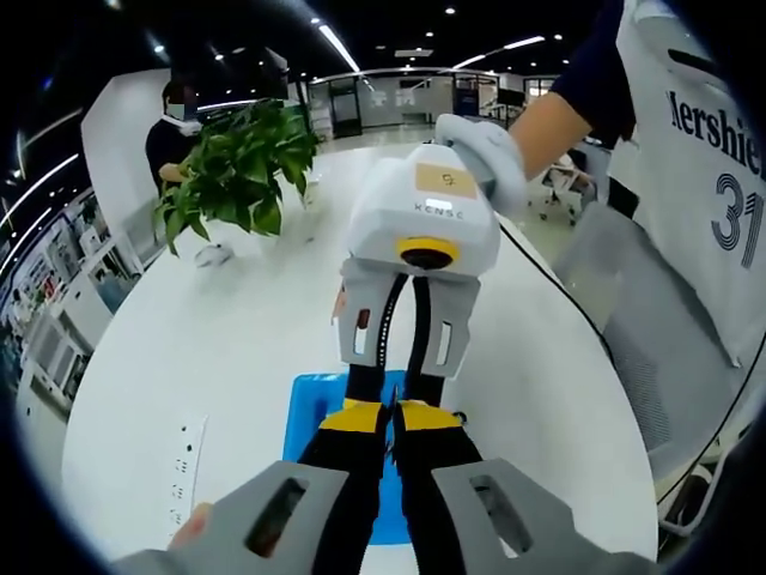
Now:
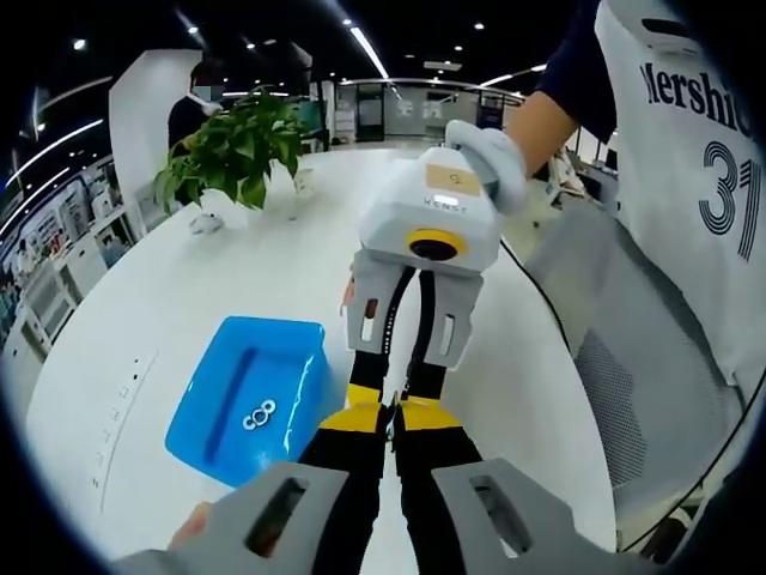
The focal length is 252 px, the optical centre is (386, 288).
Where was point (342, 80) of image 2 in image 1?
[314, 79]
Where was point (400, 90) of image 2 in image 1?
[372, 81]
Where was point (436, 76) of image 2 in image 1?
[408, 63]
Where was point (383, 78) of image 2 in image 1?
[355, 72]
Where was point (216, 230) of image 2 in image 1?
[225, 261]
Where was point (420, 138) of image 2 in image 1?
[397, 127]
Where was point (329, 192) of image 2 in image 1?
[337, 203]
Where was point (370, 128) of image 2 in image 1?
[346, 123]
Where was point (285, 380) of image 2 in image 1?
hidden
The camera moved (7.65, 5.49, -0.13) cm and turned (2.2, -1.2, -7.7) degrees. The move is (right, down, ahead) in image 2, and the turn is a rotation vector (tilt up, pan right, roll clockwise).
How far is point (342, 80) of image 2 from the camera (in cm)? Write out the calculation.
Match in image 1: (314, 79)
Lens distortion: too large to triangulate
Estimated depth ~ 468.6 cm
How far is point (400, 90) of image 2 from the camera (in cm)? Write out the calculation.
Match in image 1: (372, 81)
Lens distortion: too large to triangulate
Estimated depth ~ 479.0 cm
